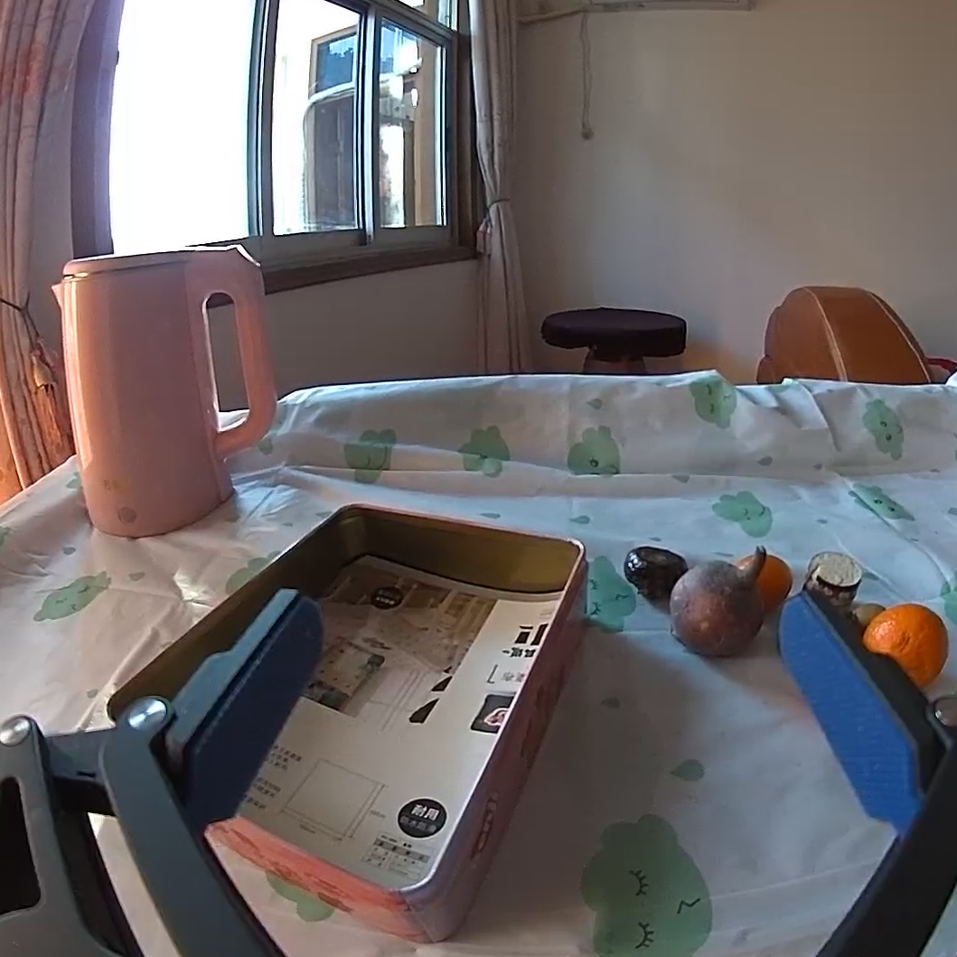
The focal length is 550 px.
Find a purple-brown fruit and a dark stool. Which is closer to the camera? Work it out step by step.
Purple-brown fruit: at (717, 612), depth ≈ 24.0 cm
Dark stool: at (617, 339), depth ≈ 210.5 cm
Compare the depths: 24.0 < 210.5
Closer to the camera: purple-brown fruit
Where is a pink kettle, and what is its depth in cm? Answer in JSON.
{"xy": [150, 436], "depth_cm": 33.8}
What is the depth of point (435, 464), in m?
0.436
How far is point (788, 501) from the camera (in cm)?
40.5
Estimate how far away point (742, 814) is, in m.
0.166
